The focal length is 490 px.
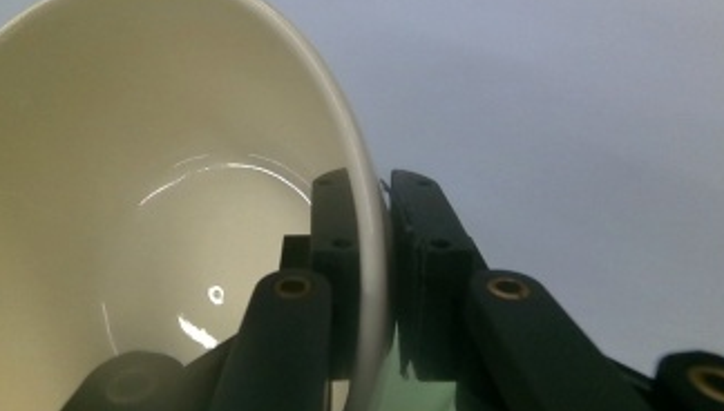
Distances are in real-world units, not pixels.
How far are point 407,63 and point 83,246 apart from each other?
19.4 cm

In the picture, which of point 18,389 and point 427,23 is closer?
point 18,389

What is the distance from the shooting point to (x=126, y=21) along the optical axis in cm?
11.6

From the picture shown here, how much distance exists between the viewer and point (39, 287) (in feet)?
0.49

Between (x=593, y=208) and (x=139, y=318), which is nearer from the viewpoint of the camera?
(x=139, y=318)

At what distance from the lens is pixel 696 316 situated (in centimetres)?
19.5

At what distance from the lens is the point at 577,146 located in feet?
0.77

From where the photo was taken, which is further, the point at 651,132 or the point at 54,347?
the point at 651,132

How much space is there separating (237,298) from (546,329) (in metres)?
0.10

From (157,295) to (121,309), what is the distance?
0.058 ft

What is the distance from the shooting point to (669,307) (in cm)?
19.8

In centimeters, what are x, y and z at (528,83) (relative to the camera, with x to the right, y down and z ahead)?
(8.5, -6.3, 25.4)

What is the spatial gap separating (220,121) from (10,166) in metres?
0.06

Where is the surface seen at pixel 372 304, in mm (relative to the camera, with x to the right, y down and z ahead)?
(1, 15, 75)

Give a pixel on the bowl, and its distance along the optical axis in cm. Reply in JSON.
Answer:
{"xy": [101, 249], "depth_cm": 15.7}

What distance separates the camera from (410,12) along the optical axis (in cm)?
29.4

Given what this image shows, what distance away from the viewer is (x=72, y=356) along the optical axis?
5.96 inches

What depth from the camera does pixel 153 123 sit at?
0.483 feet
